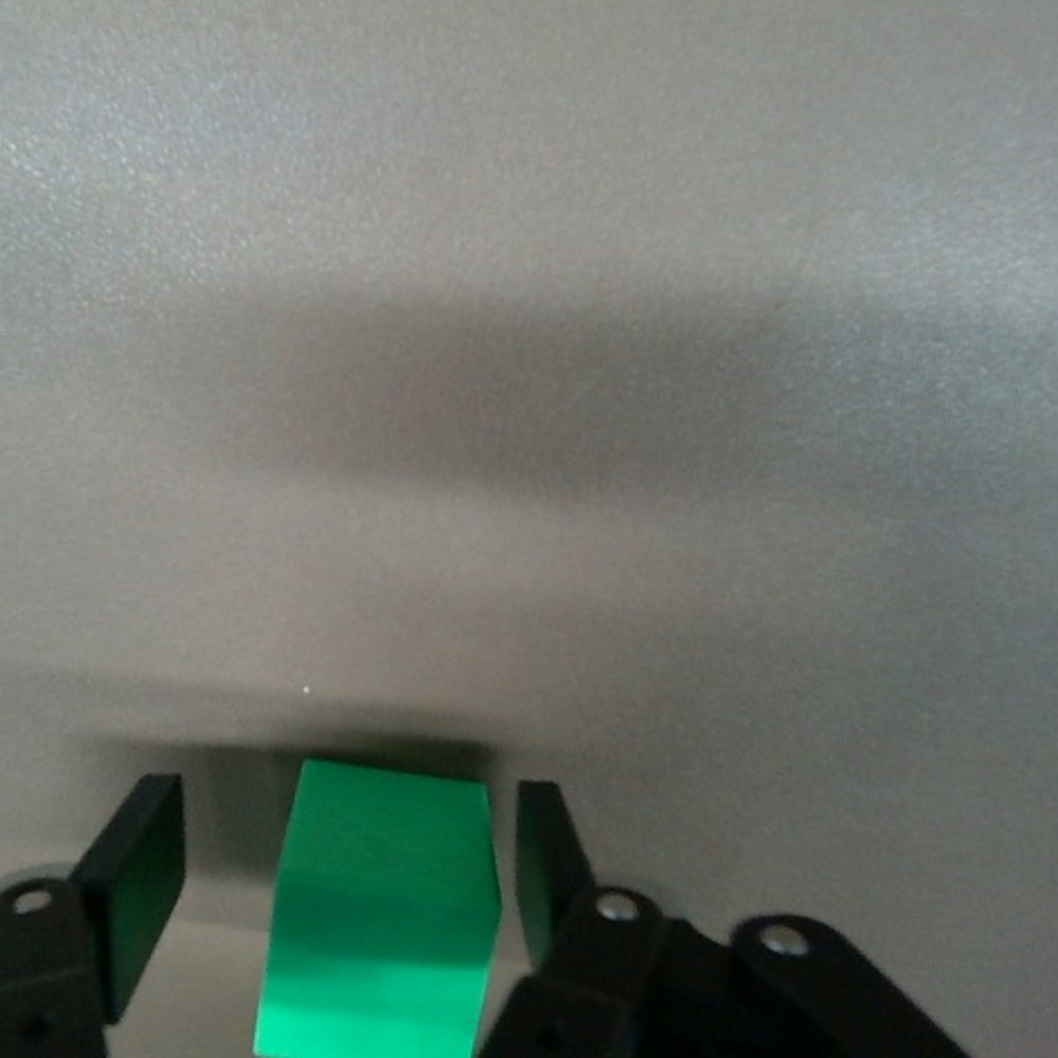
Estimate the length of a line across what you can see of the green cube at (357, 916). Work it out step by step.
True size ≈ 3.4 cm
Opposite edges: (273, 905), (496, 936)
Apparent size = √((496 - 273)² + (936 - 905)²) = 225 px
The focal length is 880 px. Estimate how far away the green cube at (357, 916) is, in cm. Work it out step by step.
Depth = focal length · true size / apparent size = 880 · 3.4 / 225 = 13.3 cm
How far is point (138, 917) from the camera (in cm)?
13.2
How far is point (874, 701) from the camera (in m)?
0.153
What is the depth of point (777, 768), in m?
0.157
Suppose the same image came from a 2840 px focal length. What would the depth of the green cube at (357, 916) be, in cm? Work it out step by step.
Depth = focal length · true size / apparent size = 2840 · 3.4 / 225 = 42.9 cm
